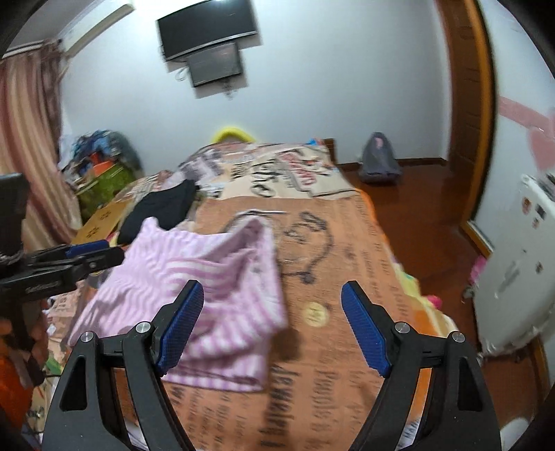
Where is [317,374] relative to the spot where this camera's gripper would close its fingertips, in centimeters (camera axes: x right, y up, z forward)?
(4.9, -12.0, 6.1)

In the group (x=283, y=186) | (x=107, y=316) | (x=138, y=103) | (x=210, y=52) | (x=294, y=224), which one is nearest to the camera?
(x=107, y=316)

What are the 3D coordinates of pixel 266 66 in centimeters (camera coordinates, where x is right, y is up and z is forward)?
(-3.7, 120.3, 124.7)

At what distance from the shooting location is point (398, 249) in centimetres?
97.4

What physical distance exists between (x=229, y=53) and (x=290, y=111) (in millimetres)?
661

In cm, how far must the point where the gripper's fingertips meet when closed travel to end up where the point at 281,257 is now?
24.4

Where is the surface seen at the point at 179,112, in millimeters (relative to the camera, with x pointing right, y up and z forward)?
(-734, 947, 1426)

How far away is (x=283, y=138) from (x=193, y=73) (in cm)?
89.3

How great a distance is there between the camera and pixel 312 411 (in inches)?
6.08

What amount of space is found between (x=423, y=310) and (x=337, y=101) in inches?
65.00

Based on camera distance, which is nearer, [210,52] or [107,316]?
[107,316]

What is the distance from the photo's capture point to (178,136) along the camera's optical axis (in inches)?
61.01

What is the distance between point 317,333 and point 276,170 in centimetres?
47.9

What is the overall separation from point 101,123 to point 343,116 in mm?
2186

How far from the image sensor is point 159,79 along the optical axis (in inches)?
48.37

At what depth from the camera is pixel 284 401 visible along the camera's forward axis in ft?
0.54

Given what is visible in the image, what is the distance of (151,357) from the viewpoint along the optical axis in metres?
0.06

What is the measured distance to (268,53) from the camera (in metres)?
1.18

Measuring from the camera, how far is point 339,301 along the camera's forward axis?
0.926 ft

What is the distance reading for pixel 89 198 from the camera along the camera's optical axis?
4.384 ft

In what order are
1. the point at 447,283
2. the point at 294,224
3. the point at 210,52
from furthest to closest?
the point at 210,52, the point at 447,283, the point at 294,224

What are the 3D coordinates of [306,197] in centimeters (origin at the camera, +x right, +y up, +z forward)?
(8.7, 8.0, 52.1)

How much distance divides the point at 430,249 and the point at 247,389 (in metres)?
1.15

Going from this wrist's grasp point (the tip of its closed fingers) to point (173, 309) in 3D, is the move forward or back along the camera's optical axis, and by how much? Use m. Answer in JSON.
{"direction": "back", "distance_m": 0.045}

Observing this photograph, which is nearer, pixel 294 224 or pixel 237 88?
pixel 294 224

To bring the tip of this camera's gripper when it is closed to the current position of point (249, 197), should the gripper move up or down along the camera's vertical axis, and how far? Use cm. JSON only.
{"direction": "up", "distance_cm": 11.8}

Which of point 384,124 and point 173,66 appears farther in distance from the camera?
point 384,124
